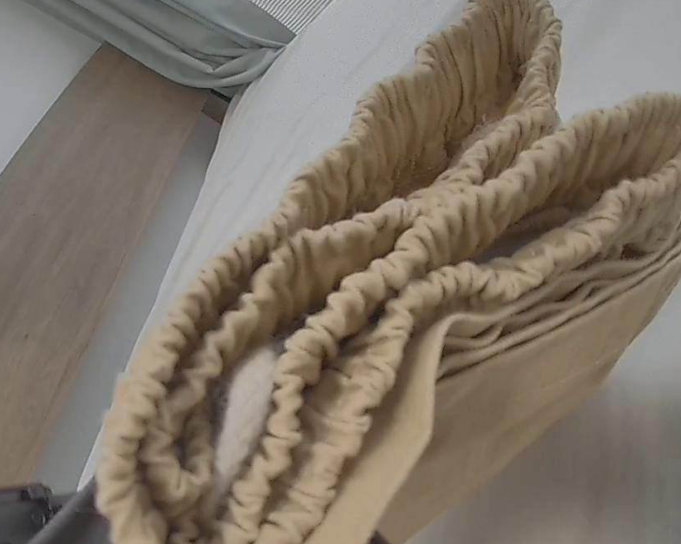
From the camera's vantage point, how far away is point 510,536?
24.3 cm

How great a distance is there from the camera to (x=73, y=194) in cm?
92.0

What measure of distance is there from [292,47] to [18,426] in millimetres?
1185

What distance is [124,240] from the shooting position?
0.98 metres

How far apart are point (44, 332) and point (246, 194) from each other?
0.55 meters

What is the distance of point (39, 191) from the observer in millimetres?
863

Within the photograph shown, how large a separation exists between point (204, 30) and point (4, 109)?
0.62 meters

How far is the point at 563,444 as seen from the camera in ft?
0.81

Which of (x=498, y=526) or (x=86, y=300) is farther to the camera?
(x=86, y=300)

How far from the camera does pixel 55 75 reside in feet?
3.21

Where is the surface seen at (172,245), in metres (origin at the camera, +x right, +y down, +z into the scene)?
(-0.436, -0.065, 1.066)

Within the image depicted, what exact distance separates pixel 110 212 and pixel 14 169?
0.28 m

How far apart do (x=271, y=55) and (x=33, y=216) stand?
32.62 inches

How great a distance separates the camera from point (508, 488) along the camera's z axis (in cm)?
26.0

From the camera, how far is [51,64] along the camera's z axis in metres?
0.97

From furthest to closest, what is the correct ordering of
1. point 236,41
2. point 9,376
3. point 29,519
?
point 236,41
point 9,376
point 29,519

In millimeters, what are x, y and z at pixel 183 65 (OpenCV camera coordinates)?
(-443, -620, 1130)

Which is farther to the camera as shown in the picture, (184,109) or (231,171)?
(184,109)

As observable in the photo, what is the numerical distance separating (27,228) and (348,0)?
37.72 inches

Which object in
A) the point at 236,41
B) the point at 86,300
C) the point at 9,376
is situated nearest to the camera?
the point at 9,376

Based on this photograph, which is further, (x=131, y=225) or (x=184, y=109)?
(x=184, y=109)

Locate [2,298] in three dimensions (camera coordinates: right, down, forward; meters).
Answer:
(-0.728, 0.079, 0.750)

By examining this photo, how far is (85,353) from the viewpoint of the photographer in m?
0.85
